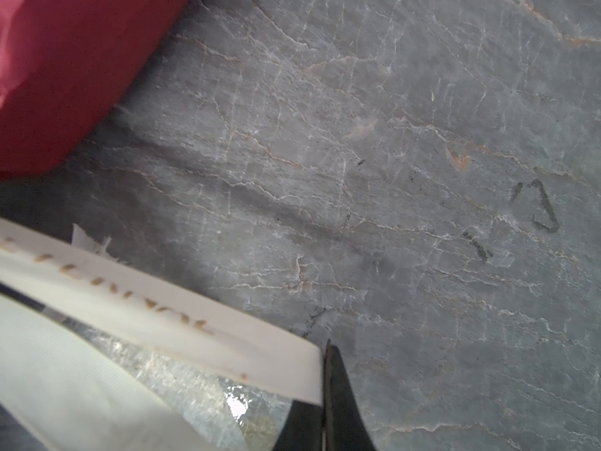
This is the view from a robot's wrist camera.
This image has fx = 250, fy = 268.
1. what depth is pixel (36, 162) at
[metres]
0.129 m.
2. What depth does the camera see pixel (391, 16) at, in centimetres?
17.6 cm.
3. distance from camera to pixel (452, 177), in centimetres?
17.4 cm.
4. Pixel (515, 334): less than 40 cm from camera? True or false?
True.
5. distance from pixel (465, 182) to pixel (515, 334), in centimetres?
11.0 cm.
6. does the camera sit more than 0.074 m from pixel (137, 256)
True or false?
True.
